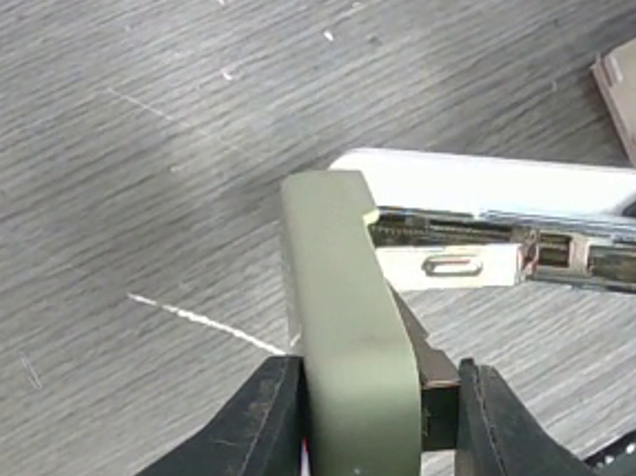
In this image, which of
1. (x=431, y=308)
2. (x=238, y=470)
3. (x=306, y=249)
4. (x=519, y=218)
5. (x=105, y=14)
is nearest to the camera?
(x=238, y=470)

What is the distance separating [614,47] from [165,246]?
0.547 ft

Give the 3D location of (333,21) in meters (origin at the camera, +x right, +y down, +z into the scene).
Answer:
(0.005, -0.068, 0.277)

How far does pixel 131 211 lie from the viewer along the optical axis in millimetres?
269

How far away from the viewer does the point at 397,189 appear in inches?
8.15

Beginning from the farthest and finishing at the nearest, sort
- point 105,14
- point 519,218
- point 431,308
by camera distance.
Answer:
point 431,308
point 105,14
point 519,218

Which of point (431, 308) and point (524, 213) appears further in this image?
point (431, 308)

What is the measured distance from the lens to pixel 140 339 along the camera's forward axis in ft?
0.893

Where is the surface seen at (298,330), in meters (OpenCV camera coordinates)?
(-0.003, 0.016, 0.148)

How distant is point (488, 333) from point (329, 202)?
0.125 m

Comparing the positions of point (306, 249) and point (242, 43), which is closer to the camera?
point (306, 249)

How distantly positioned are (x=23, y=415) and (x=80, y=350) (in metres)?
0.026

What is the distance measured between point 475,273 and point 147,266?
117 mm

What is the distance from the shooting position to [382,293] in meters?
0.149

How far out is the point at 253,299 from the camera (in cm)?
27.8

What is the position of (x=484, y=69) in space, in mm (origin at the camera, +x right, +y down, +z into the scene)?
(55, -56, 288)

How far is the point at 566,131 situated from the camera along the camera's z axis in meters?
0.296

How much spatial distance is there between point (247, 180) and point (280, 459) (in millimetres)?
173

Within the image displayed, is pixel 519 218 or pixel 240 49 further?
pixel 240 49

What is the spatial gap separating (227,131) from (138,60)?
0.109ft

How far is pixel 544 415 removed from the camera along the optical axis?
0.988ft

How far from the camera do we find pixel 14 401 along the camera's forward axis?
266 mm

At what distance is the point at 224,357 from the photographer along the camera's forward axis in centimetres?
27.7
